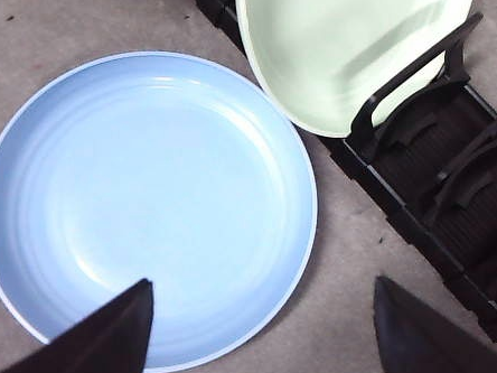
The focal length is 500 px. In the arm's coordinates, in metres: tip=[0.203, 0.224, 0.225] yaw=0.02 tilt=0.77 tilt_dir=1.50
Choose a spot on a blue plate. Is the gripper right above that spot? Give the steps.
Blue plate: pixel (148, 210)
Where the gripper would land: (233, 344)
Error right in the picture: about -0.056 m
Error up in the picture: about 0.081 m
Picture right, in the arm's axes = (cos(yaw), sin(yaw)) = (cos(0.02), sin(0.02)) = (1.000, 0.020)
Picture up, in the arm's axes = (-sin(yaw), cos(yaw)) = (-0.020, 1.000)
Move = error right * picture right + error up * picture up = -0.056 * (1.000, 0.020) + 0.081 * (-0.020, 1.000) = (-0.058, 0.080) m
New position = tip + move = (0.203, 0.224) + (-0.058, 0.080) = (0.145, 0.304) m
Distance to move = sqrt((-0.058)^2 + 0.080^2) = 0.099 m
Lined up (within 0.02 m)? 0.099 >= 0.02, so no
